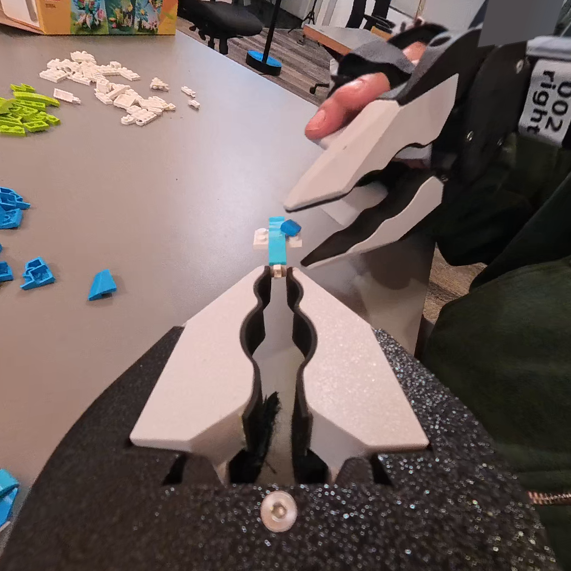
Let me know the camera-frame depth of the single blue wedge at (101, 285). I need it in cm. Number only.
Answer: 17.3
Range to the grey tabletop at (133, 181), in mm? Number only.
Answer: 256
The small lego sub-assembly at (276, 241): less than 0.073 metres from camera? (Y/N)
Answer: N
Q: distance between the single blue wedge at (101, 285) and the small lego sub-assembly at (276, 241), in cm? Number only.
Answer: 10.8
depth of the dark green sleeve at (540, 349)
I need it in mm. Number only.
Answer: 188
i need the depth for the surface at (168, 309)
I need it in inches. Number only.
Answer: 7.3
